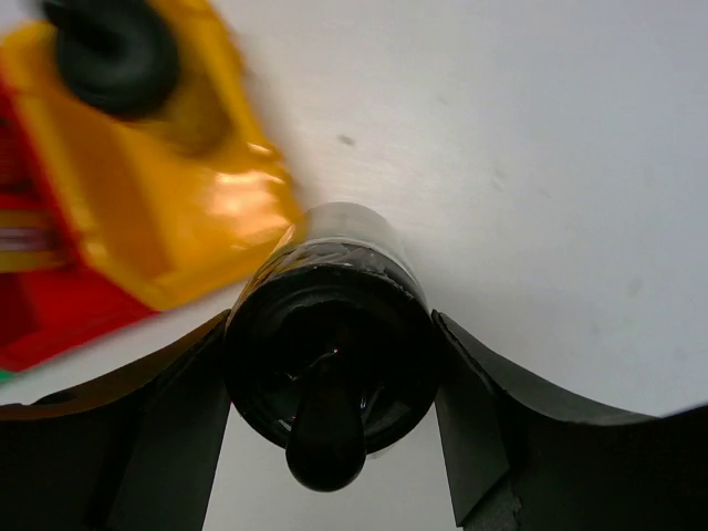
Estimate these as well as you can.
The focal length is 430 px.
Going straight from the surface at (146, 314) to the surface at (92, 218) covers 8.3 centimetres.
Depth comparison of the surface at (471, 254) and the surface at (92, 218): the farther is the surface at (471, 254).
The depth of the surface at (146, 314) is 30.5 centimetres.
